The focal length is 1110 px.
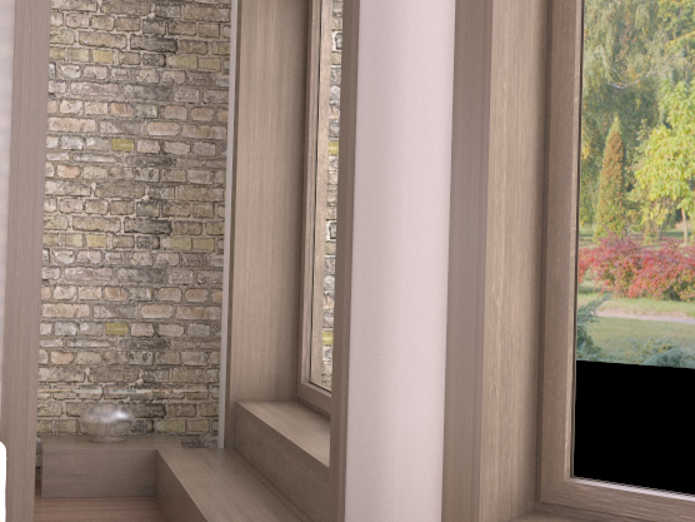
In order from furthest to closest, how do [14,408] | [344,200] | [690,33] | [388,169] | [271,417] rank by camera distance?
1. [271,417]
2. [344,200]
3. [388,169]
4. [690,33]
5. [14,408]

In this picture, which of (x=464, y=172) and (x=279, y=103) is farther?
(x=279, y=103)

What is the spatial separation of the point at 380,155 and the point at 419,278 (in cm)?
47

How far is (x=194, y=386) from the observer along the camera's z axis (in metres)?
6.08

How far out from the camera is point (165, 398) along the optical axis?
6.03m

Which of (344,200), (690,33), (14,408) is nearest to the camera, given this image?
(14,408)

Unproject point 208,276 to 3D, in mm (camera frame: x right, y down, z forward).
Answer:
(-770, 83, 6092)

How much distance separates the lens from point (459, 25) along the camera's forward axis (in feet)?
10.7

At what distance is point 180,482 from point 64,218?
5.80 ft

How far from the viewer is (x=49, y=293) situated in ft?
19.2

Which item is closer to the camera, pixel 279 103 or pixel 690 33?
pixel 690 33

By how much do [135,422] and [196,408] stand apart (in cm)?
42

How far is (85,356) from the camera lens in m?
5.90

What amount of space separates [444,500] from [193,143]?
129 inches

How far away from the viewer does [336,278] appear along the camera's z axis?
155 inches

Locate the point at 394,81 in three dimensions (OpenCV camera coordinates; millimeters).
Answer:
(146, -562, 3491)

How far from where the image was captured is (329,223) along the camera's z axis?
210 inches

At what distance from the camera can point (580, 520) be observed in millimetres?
3446

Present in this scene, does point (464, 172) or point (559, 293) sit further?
point (559, 293)

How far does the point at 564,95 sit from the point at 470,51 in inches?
16.1

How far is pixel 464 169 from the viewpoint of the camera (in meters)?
3.25

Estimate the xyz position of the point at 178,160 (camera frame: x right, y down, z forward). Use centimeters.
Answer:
(-93, -55, 603)

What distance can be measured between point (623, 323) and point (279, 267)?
2.64m
